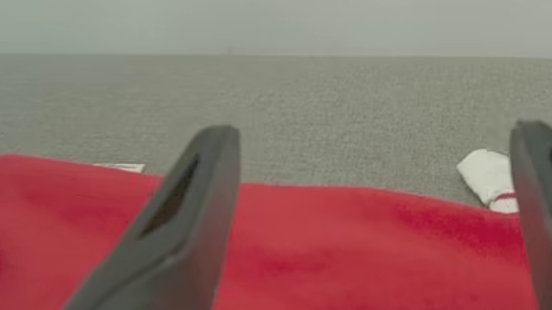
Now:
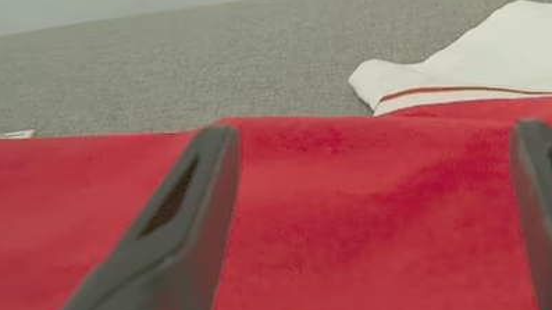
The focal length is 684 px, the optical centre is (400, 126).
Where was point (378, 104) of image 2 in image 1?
[492, 201]
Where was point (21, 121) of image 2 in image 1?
[134, 153]
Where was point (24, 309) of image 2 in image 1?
out of view
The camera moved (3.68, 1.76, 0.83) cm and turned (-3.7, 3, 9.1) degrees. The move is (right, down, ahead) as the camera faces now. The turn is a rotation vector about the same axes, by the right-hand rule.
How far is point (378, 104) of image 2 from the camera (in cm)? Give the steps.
In image 1: (492, 201)
Lens distortion: small
Corrected for the turn = (492, 201) rotated by (3.7, -3, -9.1) degrees = (463, 144)
Disparity in x = 463 − 378 = 85 px
Pixels from centre = 463 − 400 = 63 px
Depth = (focal length × move right − pixels from centre × move ahead) ÷ disparity = (684 × 3.68 − 63 × 0.83) ÷ 85 = (2517.12 − 52.29) ÷ 85 = 2464.83 ÷ 85 = 29.0 cm
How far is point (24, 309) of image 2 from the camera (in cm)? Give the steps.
In image 1: out of view, so can't triangulate
Depth ≈ 22.0 cm
